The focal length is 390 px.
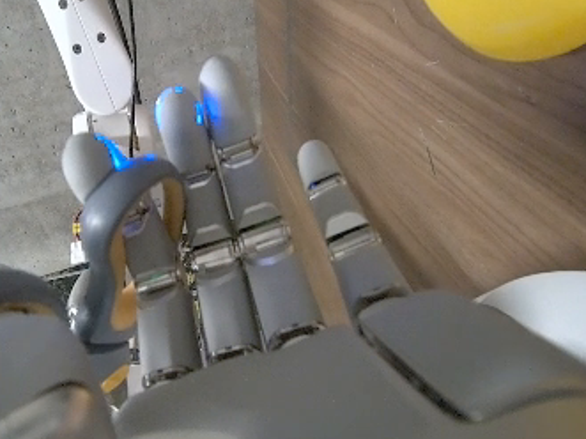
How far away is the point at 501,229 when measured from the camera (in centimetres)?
30.8

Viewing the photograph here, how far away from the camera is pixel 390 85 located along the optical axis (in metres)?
0.403

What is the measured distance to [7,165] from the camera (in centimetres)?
79.0

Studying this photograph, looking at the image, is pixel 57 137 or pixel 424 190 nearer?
pixel 424 190

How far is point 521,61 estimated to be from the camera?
247mm

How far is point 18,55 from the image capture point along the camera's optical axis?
2.261ft

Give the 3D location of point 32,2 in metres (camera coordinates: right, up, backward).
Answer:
(-0.476, 0.375, -0.657)

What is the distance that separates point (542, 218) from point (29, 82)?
84.8 cm

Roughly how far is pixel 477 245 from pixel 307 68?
0.360 m

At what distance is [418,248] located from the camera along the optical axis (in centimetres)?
41.0

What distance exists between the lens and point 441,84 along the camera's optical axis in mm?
339

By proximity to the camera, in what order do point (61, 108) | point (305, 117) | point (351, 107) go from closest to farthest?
point (351, 107) → point (305, 117) → point (61, 108)

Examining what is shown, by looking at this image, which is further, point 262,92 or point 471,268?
point 262,92

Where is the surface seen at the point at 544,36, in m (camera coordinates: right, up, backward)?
(0.106, 0.074, -0.225)

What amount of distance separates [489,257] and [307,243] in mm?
464

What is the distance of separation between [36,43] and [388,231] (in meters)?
0.716

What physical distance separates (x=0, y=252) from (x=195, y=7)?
751mm

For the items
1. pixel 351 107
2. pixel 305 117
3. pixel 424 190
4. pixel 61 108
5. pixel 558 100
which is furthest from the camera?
pixel 61 108

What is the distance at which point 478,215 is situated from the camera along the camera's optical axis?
32.7 cm

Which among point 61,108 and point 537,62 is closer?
point 537,62

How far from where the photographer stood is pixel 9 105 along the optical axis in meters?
0.727

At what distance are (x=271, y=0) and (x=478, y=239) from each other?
537 mm

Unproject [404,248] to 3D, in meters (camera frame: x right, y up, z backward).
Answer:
(0.101, -0.028, -0.433)
